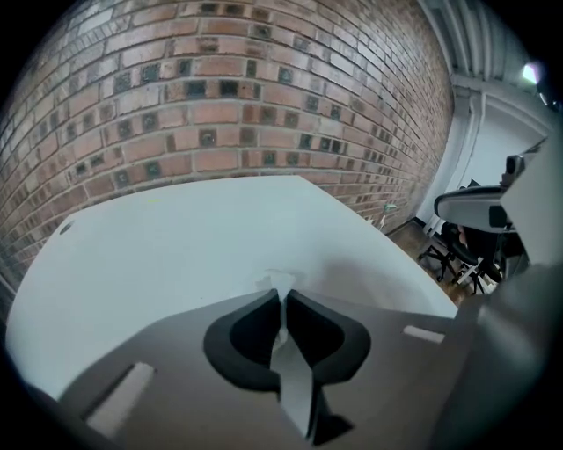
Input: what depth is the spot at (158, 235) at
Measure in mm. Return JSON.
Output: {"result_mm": 147}
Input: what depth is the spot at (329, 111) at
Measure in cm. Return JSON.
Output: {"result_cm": 34}
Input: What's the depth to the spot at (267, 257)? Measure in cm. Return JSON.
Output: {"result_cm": 14}
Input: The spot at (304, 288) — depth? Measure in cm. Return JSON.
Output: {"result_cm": 12}
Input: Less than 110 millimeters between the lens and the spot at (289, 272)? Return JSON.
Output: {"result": false}
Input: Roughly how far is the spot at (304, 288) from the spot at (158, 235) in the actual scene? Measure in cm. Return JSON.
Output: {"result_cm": 20}
